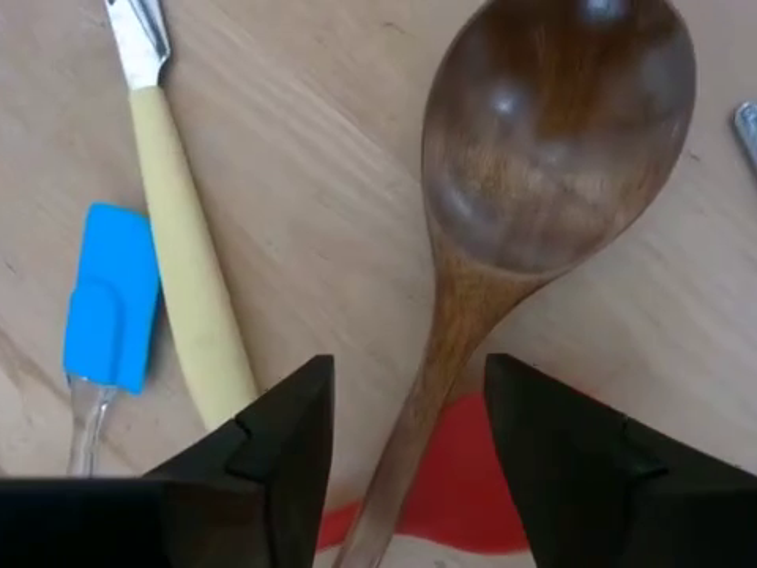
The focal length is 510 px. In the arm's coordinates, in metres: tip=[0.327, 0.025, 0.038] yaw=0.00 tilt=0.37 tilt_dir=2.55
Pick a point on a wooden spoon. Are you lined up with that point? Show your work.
Wooden spoon: at (530, 205)
Where the gripper would land: (431, 342)
Offset right in the image ≈ 0.024 m
Offset up in the image ≈ 0.037 m
Image right, in the arm's axes = (cos(yaw), sin(yaw)) = (cos(0.00), sin(0.00)) = (1.000, 0.000)
Image up, in the arm's axes = (-sin(yaw), cos(yaw)) = (0.000, 1.000)
Move = offset right × image right + offset up × image up = 0.024 × (1.000, 0.000) + 0.037 × (0.000, 1.000) = (0.024, 0.037) m
Goal = tip + move = (0.327, 0.025) + (0.024, 0.037) = (0.351, 0.062) m
Distance to move = √(0.024² + 0.037²) = 0.044 m
Lined up (within 0.02 m)? 0.044 ≥ 0.02, so no
